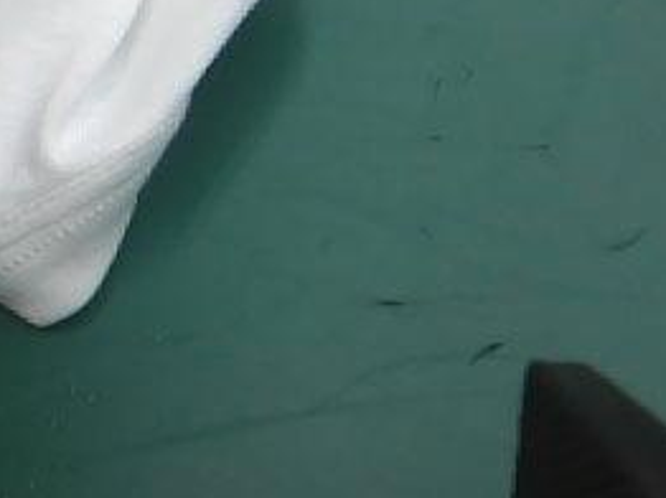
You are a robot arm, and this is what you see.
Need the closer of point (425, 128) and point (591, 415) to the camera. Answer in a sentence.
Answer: Of point (425, 128) and point (591, 415), the lower depth value goes to point (591, 415).
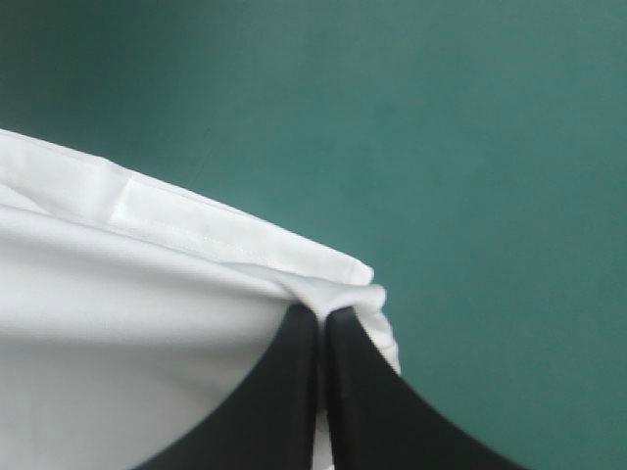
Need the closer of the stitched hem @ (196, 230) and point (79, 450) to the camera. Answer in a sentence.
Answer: Of the stitched hem @ (196, 230) and point (79, 450), the lower depth value goes to point (79, 450).
